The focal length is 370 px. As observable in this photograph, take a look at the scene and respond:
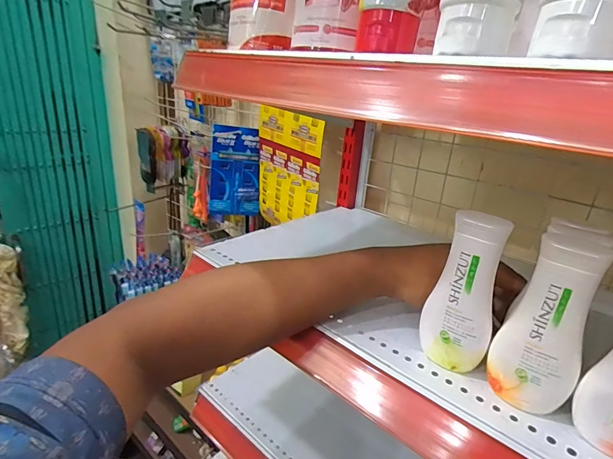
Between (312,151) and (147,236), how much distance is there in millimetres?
754

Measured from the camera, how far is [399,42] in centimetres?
28.8

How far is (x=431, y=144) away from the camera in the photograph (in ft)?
2.052

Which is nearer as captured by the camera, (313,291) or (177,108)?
(313,291)

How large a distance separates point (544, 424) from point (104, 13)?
1431 millimetres

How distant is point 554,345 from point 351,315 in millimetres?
178

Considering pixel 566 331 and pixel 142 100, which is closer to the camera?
pixel 566 331

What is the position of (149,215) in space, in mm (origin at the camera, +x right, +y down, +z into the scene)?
(-517, -46, 1228)

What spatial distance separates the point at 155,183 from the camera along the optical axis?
1.132 m

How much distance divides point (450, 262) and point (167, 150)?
3.228 ft

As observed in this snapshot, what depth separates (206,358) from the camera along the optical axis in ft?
1.075

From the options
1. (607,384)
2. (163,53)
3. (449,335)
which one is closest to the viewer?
(607,384)

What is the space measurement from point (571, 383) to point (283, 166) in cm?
63.4

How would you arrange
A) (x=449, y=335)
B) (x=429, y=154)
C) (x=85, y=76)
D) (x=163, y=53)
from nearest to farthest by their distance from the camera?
(x=449, y=335) → (x=429, y=154) → (x=163, y=53) → (x=85, y=76)

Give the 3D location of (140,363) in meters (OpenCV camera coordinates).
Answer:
(-0.131, 0.106, 0.296)

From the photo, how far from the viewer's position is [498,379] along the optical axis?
29.7 centimetres

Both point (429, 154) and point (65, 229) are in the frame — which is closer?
point (429, 154)

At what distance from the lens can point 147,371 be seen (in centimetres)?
30.0

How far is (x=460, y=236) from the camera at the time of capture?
0.292 metres

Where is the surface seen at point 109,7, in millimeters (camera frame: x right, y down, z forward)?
(-602, -678, 1138)

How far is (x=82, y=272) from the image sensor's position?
1.347m

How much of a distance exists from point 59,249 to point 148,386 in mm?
1199

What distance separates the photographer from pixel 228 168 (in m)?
0.870
